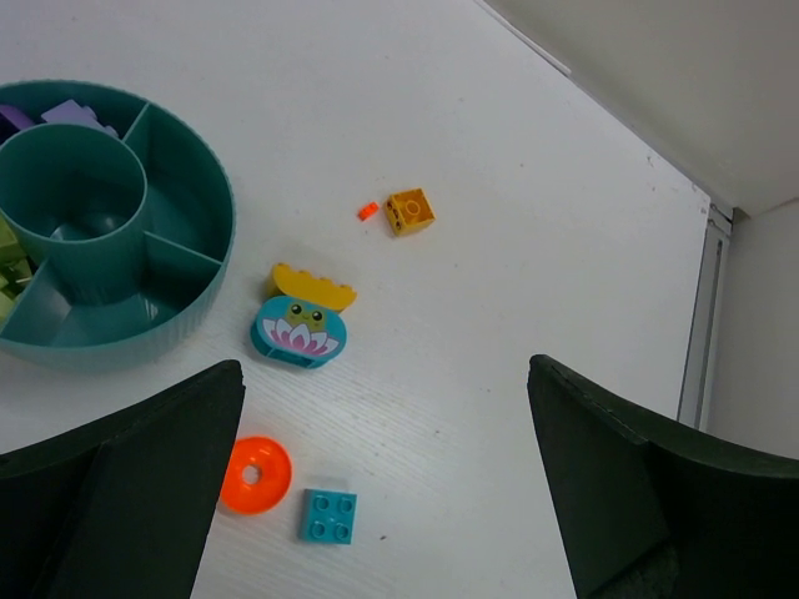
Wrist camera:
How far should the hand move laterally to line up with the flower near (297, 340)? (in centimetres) Close to 6.5 centimetres to the left.
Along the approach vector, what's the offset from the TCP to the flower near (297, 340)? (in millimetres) 114 millimetres.
